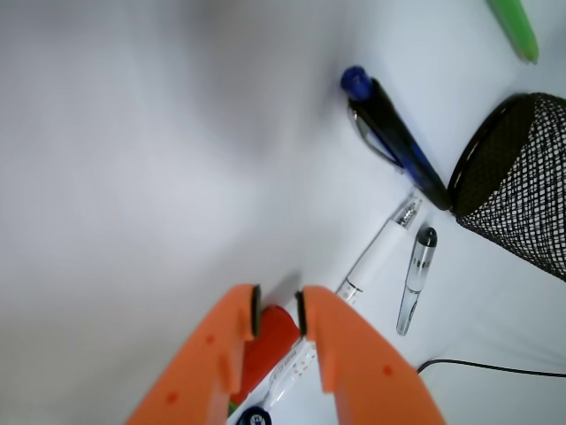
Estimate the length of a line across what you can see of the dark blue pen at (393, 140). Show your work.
True size ≈ 1.5 cm
Opposite edges: (376, 152), (409, 131)
Size in the image = √((409 - 376)² + (152 - 131)²) = 39 px
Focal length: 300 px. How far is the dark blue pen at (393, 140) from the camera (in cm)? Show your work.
Distance from the camera = focal length × true size / size in the image = 300 × 1.5 / 39 = 11.5 cm
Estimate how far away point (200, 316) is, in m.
0.105
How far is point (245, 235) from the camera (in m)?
0.098
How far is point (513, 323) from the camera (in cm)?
54.8
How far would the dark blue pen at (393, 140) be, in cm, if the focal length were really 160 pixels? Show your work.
Distance from the camera = focal length × true size / size in the image = 160 × 1.5 / 39 = 6.2 cm
